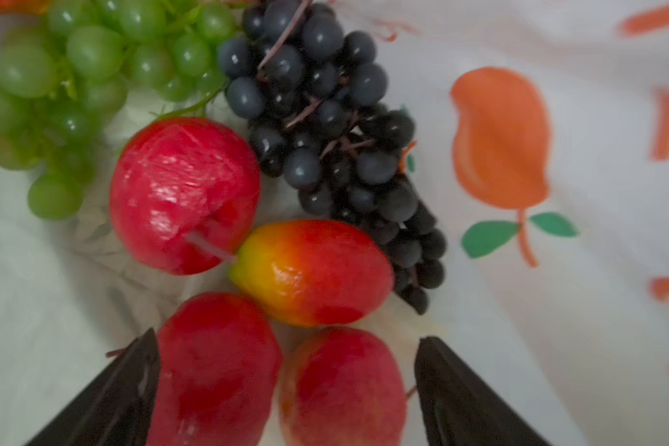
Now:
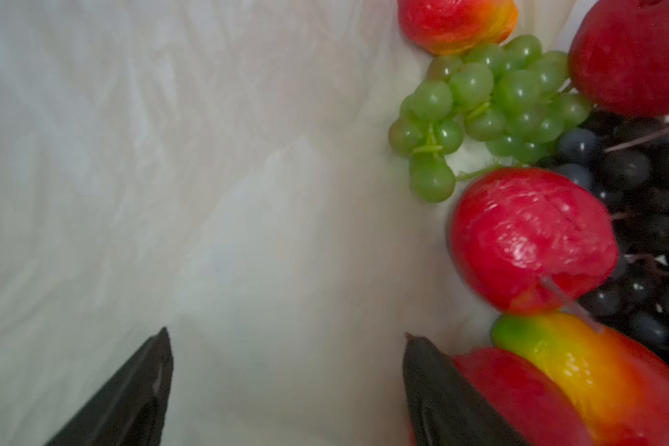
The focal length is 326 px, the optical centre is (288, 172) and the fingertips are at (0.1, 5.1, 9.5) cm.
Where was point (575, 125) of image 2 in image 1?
[229, 37]
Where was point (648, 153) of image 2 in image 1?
[294, 42]
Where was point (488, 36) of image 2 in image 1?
out of view
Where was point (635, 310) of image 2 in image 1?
[351, 187]
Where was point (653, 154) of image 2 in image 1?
[298, 41]
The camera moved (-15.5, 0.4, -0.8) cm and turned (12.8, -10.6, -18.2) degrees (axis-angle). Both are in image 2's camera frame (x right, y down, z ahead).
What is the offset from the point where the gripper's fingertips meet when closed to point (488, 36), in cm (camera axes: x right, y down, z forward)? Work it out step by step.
In image 1: out of view, so can't triangulate
Estimated depth ~ 16.9 cm
Right of the camera ~ 10.4 cm
Down from the camera ~ -6.6 cm
Offset = (right, down, depth) - fingertips = (10.4, -6.6, 16.9) - (0.1, 5.1, 9.5) = (10.3, -11.7, 7.4) cm
Between the fingers? no
